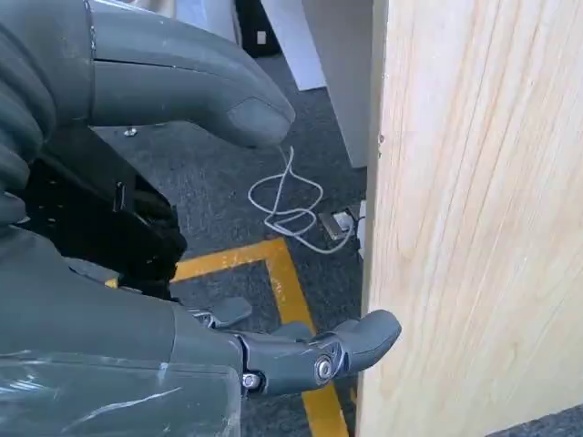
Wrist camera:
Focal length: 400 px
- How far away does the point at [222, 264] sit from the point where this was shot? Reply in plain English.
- That's 1.032 meters.
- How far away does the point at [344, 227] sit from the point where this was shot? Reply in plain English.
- That's 1.093 meters.
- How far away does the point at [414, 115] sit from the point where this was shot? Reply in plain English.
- That's 0.226 meters.
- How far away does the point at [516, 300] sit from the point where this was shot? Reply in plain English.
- That's 0.395 meters.
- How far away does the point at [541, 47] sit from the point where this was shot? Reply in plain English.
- That's 0.218 meters.
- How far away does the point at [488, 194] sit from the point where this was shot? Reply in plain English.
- That's 0.284 meters.
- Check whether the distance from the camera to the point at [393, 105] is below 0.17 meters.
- nope
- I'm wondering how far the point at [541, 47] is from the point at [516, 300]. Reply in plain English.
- 0.267 meters
